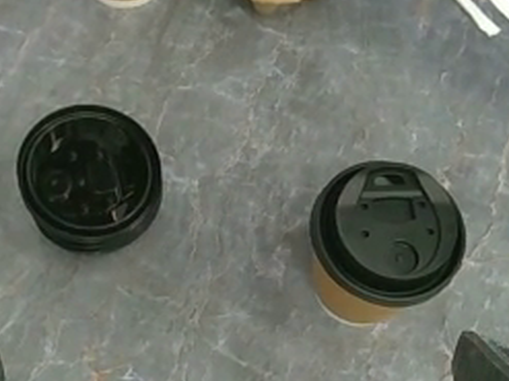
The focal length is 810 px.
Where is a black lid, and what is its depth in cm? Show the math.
Location: (87, 161)
Opposite edges: (89, 106), (89, 250)
Span in the image = 250 - 106 = 144 px
Real span ≈ 9.4 cm
Distance from the camera = focal length × real span / span in the image = 810 × 9.4 / 144 = 52.9 cm
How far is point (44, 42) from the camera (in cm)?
60.8
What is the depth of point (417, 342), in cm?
54.0
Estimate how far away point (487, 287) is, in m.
0.56
